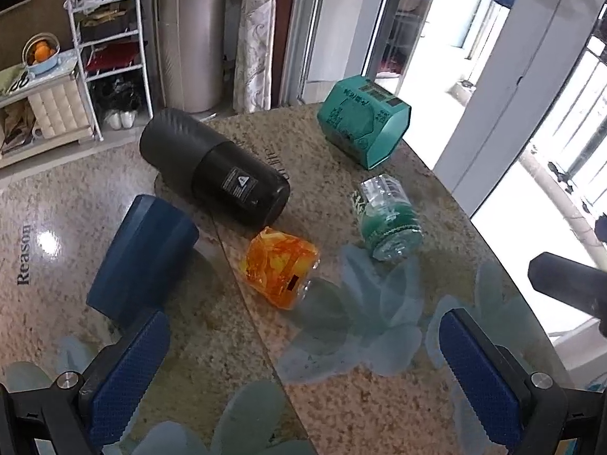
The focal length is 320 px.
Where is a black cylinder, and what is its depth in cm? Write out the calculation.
Position in the image: (195, 159)
Edge pixels: (195, 198), (231, 141)
Size in pixels = √((231 - 195)² + (198 - 141)²) = 67 px
Physical size ≈ 7.0 cm
Distance from the camera = focal length · physical size / size in pixels = 320 · 7.0 / 67 = 33.4 cm
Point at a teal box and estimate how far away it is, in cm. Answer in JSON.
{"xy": [361, 119], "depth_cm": 38.0}
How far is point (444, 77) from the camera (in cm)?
215.6
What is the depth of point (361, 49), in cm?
98.5
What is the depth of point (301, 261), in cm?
26.4
